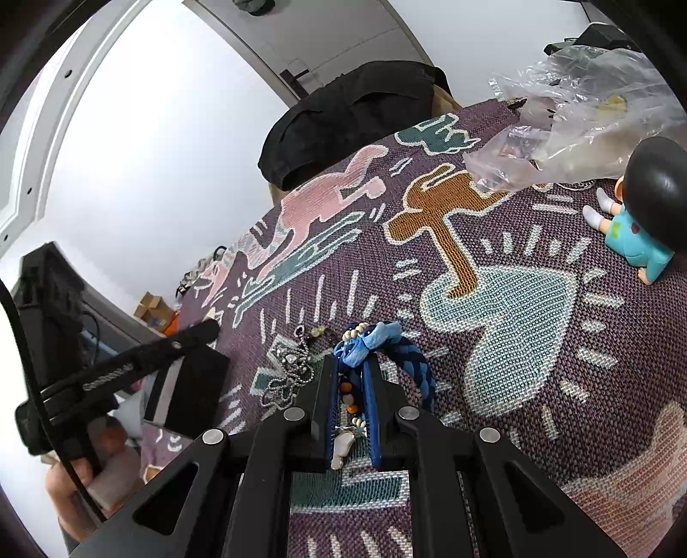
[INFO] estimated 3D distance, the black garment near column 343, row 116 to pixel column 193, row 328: 56.4 cm
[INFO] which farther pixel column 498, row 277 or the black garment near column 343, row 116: the black garment near column 343, row 116
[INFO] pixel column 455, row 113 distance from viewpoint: 31.9 cm
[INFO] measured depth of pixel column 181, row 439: 27.6 cm
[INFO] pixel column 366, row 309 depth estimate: 22.4 cm
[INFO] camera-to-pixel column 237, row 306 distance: 38.5 cm
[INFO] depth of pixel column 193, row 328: 16.8 cm
